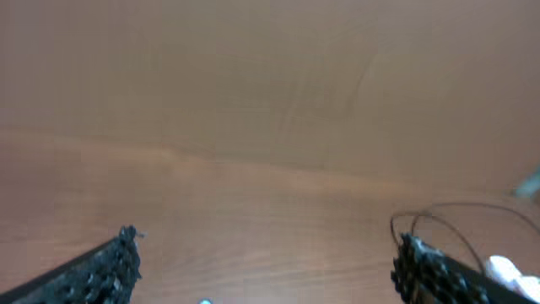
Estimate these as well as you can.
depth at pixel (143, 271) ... 0.42 m
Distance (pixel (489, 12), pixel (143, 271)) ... 0.77 m
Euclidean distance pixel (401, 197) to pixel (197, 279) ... 0.55 m
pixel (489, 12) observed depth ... 0.52 m
